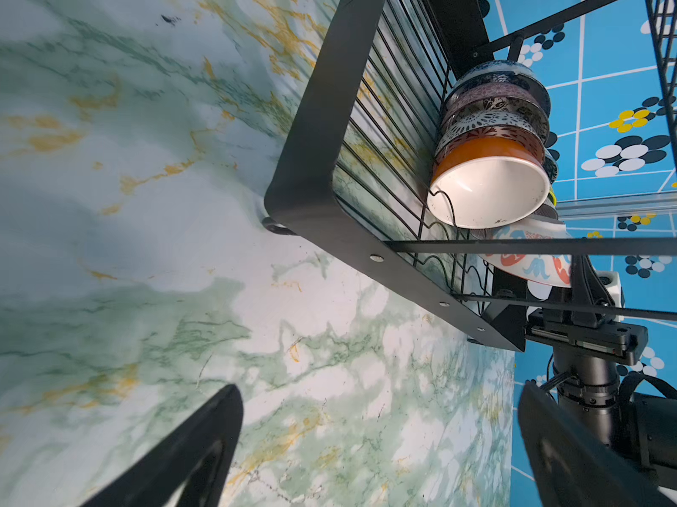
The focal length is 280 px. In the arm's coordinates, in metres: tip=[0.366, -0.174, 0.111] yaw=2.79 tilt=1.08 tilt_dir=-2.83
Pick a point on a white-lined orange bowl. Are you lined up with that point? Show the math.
White-lined orange bowl: at (489, 194)
Where the gripper would land if it went straight down: (225, 354)
Offset right in the picture ≈ 0.261 m
Offset up in the picture ≈ 0.124 m
Picture right, in the arm's axes = (cos(yaw), sin(yaw)) = (cos(2.79), sin(2.79)) = (-0.939, 0.344)
Picture up, in the arm's axes = (-sin(yaw), cos(yaw)) = (-0.344, -0.939)
Move = offset right × picture right + offset up × picture up = 0.261 × (-0.939, 0.344) + 0.124 × (-0.344, -0.939) = (-0.288, -0.027) m
New position = tip + move = (0.366, -0.174) + (-0.288, -0.027) = (0.078, -0.201) m
Distance to move = √((-0.288)² + (-0.027)²) = 0.289 m
Lined up (within 0.02 m)? 0.289 ≥ 0.02, so no
